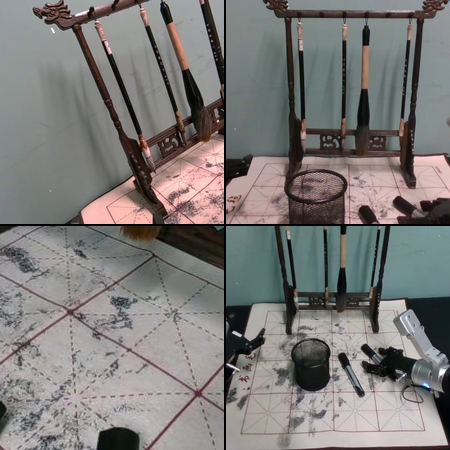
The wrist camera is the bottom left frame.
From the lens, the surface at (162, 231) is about 0.26m away.
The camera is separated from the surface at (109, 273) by 0.32m.
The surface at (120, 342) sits 0.27m from the camera.
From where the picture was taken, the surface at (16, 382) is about 0.24m away.
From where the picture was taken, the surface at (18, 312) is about 0.28m away.
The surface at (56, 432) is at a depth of 0.21m.
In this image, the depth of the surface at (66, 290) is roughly 0.30m.
